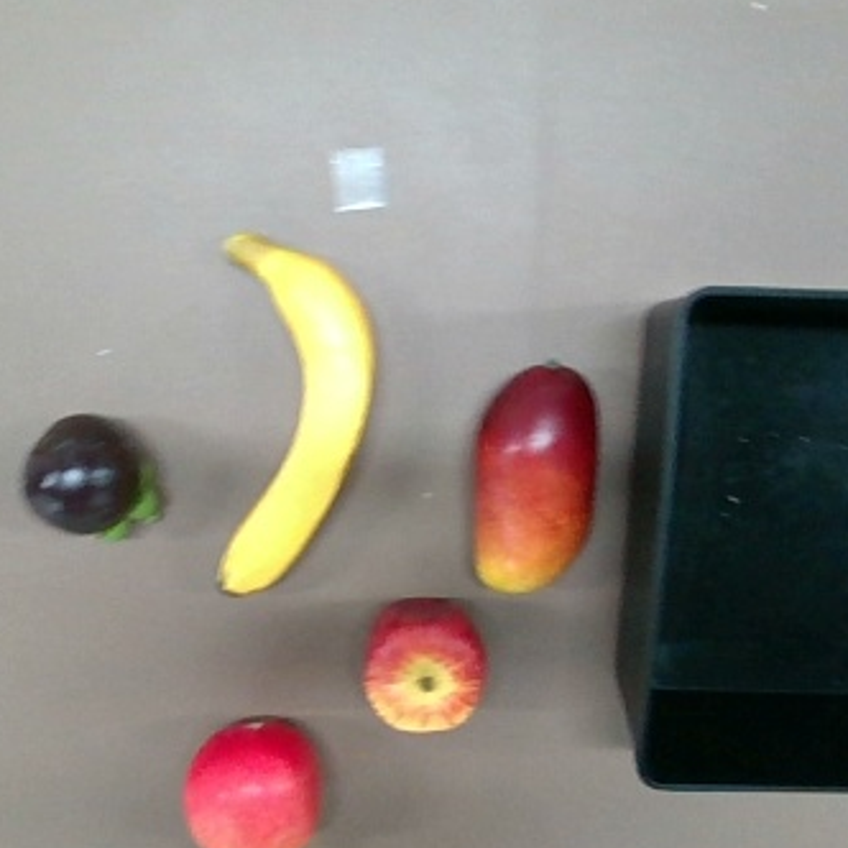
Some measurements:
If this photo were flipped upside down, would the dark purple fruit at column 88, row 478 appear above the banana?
yes
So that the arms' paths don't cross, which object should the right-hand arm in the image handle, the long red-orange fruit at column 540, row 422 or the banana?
the long red-orange fruit
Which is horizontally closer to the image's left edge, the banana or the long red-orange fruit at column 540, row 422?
the banana
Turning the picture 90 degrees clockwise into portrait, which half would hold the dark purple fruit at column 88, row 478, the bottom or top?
top
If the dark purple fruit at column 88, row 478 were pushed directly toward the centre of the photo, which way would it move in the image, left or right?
right
